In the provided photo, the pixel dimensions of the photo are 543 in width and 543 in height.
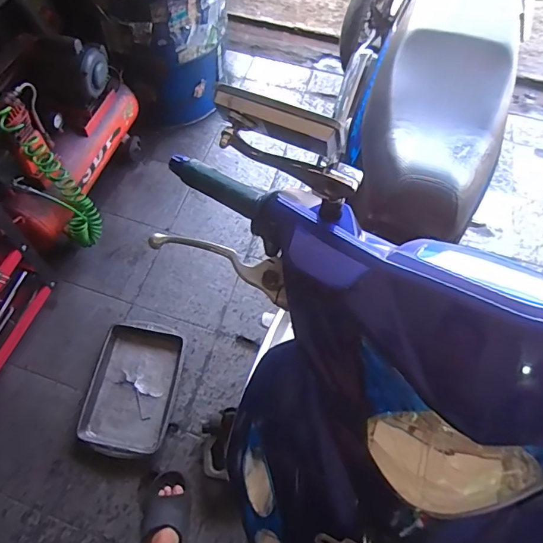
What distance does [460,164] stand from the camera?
32.72 inches

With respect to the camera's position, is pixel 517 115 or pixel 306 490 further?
pixel 517 115

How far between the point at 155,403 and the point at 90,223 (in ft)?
1.895

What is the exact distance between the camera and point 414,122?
0.871 m

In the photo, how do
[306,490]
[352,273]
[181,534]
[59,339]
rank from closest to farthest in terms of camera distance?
1. [352,273]
2. [306,490]
3. [181,534]
4. [59,339]

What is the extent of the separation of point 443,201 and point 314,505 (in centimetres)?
53.3

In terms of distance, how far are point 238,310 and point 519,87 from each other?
5.645 feet

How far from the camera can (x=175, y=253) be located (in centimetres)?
152.7

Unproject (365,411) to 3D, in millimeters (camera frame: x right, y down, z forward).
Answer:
(82, 123, 426)

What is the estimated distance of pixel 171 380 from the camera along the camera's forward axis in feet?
4.338

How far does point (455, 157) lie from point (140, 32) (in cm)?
105.5

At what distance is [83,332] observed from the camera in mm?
1386

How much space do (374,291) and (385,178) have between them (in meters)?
0.504

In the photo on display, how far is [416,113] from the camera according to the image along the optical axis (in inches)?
34.63

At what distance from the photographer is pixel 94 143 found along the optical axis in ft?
4.603

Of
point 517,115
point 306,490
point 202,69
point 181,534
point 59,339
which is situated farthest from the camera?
point 517,115

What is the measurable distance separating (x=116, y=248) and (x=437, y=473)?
1268mm

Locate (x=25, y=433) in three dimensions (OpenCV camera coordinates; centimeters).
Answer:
(-70.7, 46.1, 127.4)

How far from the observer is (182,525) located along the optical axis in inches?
46.42

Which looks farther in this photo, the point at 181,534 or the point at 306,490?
the point at 181,534

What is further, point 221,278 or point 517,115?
point 517,115

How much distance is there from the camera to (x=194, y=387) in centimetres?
133.6

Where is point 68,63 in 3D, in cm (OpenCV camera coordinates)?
(-64.1, -65.8, 129.0)
